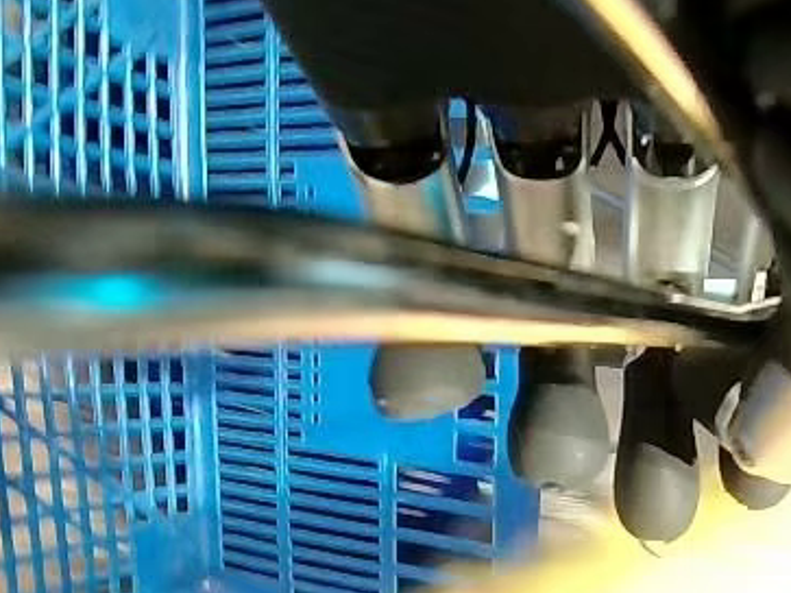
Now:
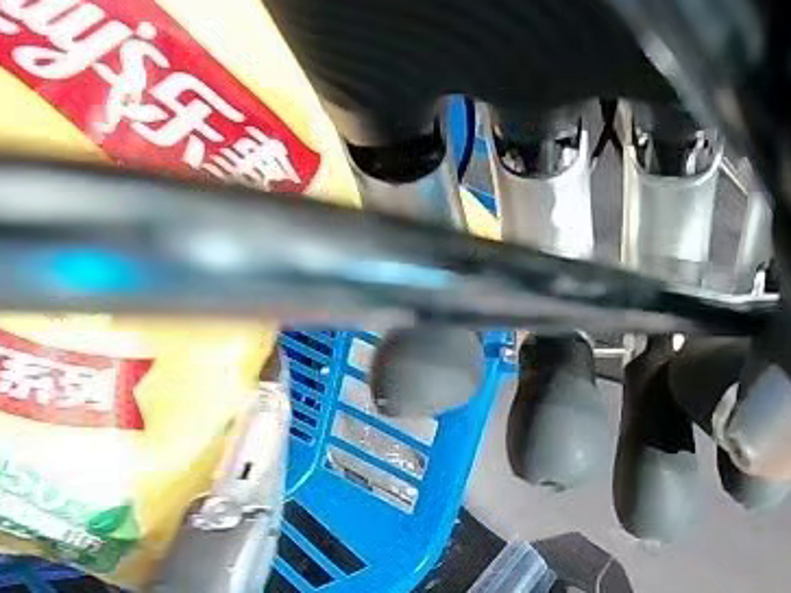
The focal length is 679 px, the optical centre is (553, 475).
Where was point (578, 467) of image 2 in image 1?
moved
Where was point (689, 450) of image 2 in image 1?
on the gripper
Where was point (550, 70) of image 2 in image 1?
on the gripper
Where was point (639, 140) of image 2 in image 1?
on the gripper
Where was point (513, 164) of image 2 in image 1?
on the gripper
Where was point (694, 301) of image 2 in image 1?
on the gripper
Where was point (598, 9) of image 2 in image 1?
on the gripper
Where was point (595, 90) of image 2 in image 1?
on the gripper
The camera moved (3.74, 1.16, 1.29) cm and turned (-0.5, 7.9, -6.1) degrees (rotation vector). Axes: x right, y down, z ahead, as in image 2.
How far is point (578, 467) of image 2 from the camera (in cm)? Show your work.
In image 1: it moved, so can't triangulate
Estimated depth ≈ 13.5 cm
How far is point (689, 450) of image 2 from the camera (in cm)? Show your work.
In image 1: it moves with the camera, so can't triangulate
Estimated depth ≈ 13.3 cm
